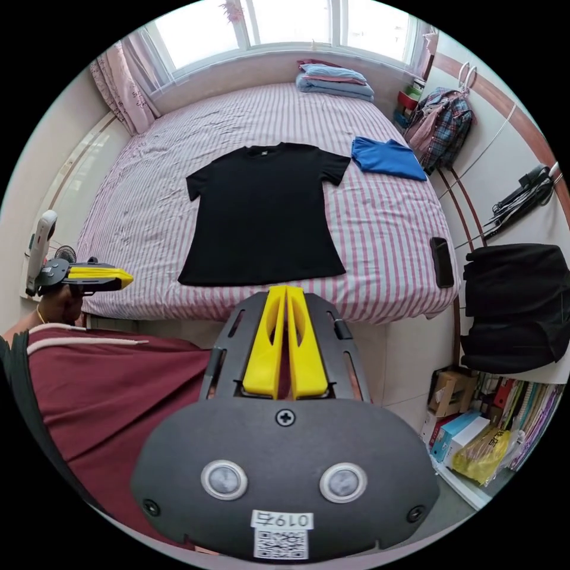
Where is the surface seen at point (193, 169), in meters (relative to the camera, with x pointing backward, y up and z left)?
(-0.887, 0.852, 0.668)

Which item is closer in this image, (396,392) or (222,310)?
(222,310)

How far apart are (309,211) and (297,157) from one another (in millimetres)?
423

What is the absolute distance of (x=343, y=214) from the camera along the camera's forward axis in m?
0.721

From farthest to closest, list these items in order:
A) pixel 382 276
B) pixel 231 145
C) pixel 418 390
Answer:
1. pixel 418 390
2. pixel 231 145
3. pixel 382 276

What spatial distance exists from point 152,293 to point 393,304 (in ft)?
4.043

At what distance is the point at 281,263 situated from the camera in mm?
693

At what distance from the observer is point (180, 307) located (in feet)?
2.410

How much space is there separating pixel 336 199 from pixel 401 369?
4.969 ft

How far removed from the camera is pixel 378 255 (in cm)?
66.6

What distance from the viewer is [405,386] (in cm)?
118.4

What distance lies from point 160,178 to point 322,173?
4.111ft

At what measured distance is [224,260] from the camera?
0.726m

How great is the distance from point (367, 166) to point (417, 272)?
0.653m

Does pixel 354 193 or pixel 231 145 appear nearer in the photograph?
pixel 354 193

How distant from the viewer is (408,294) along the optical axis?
25.03 inches

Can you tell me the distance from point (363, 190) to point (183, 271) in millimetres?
1018

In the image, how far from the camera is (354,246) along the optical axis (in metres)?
0.685

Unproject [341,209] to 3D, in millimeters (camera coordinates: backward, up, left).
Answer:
(-728, 384, -260)

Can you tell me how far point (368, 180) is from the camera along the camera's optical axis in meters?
0.742

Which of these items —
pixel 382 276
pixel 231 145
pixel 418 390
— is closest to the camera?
pixel 382 276

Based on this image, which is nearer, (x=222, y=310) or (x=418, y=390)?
(x=222, y=310)

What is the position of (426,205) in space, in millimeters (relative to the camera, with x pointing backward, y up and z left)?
(-676, 477, -796)
